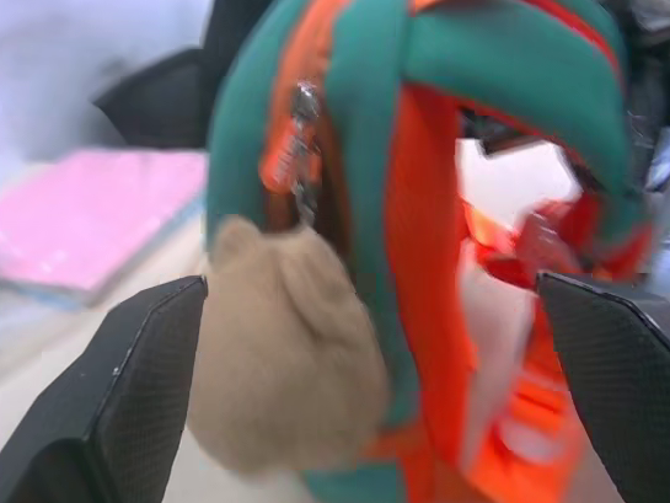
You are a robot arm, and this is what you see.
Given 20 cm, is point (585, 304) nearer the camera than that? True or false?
true
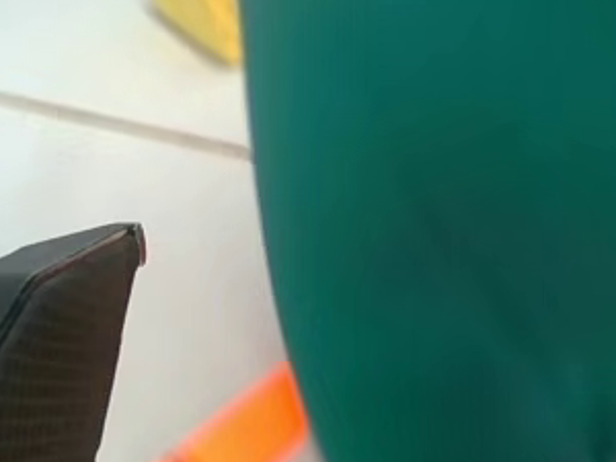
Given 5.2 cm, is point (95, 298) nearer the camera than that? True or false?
false
